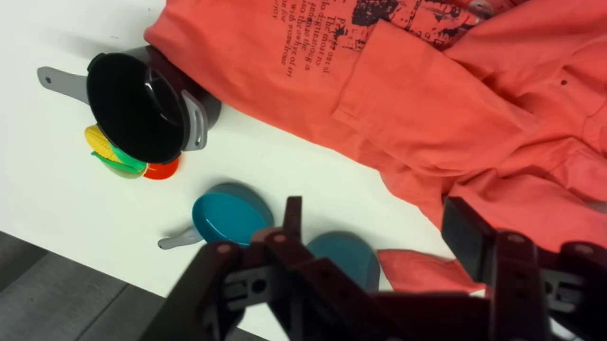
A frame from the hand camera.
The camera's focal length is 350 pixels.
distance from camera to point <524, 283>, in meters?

0.091

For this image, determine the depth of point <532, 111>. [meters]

0.319

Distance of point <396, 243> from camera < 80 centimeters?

yes

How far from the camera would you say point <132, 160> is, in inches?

17.0

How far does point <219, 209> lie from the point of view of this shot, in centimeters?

49.3

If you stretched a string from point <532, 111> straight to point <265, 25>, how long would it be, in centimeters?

26.0

